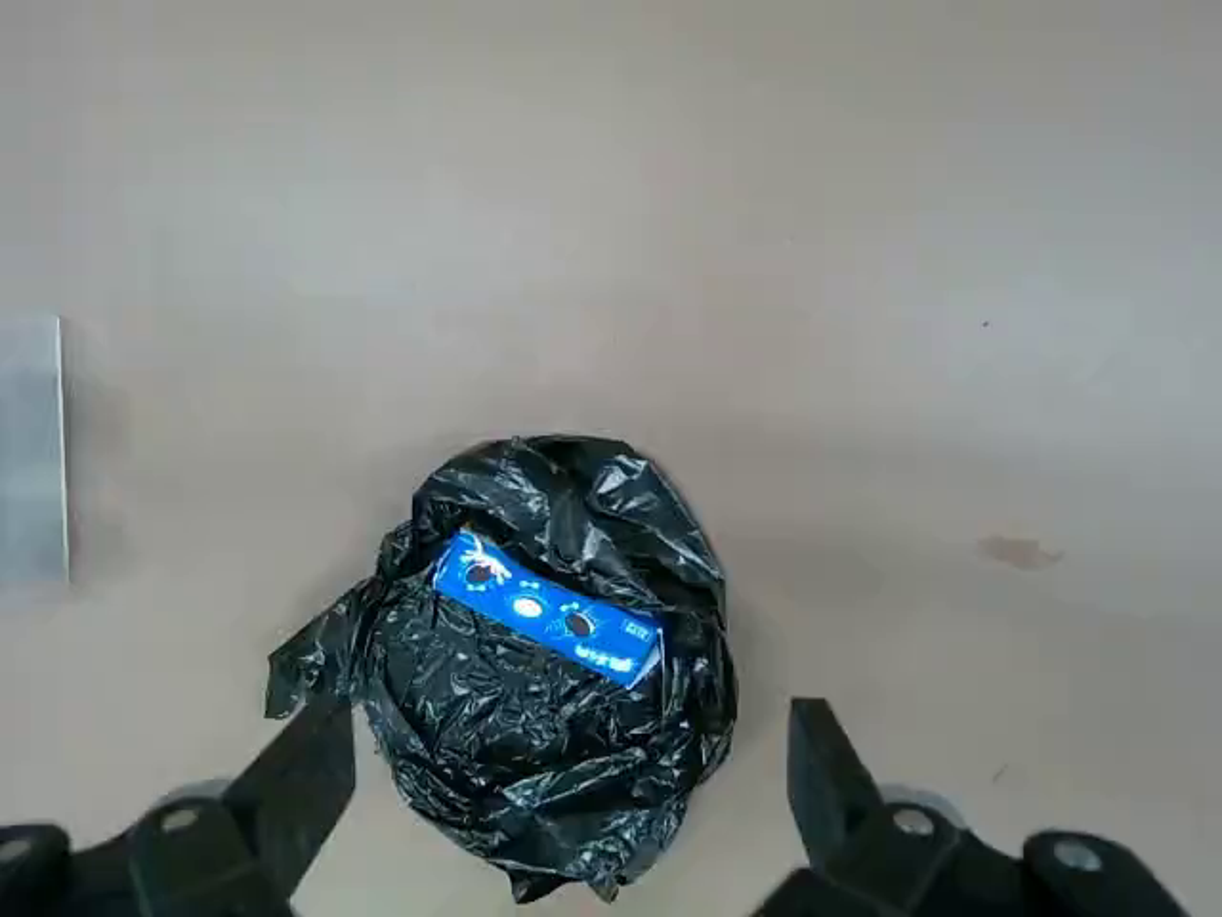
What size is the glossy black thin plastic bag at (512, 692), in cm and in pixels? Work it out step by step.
Physical size ~ 35.9 cm
Edge pixels: (422, 814), (670, 482)
Size in pixels = sqrt((670 - 422)**2 + (814 - 482)**2) = 414 px
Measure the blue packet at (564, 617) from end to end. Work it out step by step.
Physical size ~ 18.5 cm
Edge pixels: (442, 556), (655, 663)
Size in pixels = sqrt((655 - 442)**2 + (663 - 556)**2) = 238 px
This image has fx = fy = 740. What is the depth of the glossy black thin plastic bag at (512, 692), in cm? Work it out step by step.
Distance from the camera = focal length * physical size / size in pixels = 740 * 35.9 / 414 = 64.2 cm
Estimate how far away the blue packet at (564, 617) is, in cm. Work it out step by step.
Distance from the camera = focal length * physical size / size in pixels = 740 * 18.5 / 238 = 57.5 cm
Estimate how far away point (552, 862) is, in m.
0.61
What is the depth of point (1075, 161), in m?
0.57
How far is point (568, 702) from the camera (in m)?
0.64
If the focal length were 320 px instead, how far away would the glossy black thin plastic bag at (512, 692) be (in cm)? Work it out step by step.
Distance from the camera = focal length * physical size / size in pixels = 320 * 35.9 / 414 = 27.7 cm
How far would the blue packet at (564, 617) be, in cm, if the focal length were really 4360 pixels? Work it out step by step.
Distance from the camera = focal length * physical size / size in pixels = 4360 * 18.5 / 238 = 338.9 cm
